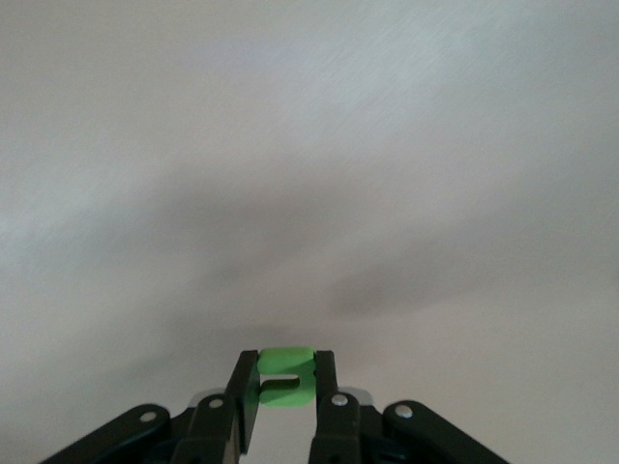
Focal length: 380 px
(1) I'm trying to figure out if pixel (579, 383) or the small green letter at (307, 377) is closer to the camera. Which?
Solution: The small green letter at (307, 377)
(2) What's the distance between the small green letter at (307, 377) and pixel (257, 86) in mm?
Solution: 139 mm
(3) Find the depth of pixel (544, 99). Answer in mm.
Solution: 188 mm
(4) Which is farther from the spot the photo was taken from, pixel (397, 403) or pixel (257, 86)?
Solution: Pixel (257, 86)
(5) How far away from the viewer does pixel (225, 40) sit in mm?
Solution: 183 mm
(6) Could you check if pixel (448, 159) is closer to the camera than 100 mm?
Solution: No
(7) Tell me how far into the scene pixel (339, 222) sits, measured from the camera. Answer in mm.
Solution: 204 mm
